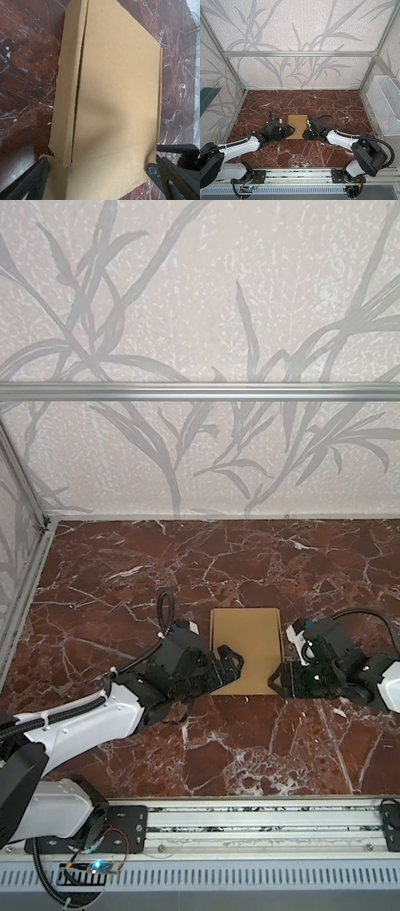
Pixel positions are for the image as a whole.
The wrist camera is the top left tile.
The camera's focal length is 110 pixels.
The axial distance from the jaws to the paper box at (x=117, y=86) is 2 inches.
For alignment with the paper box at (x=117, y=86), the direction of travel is right.
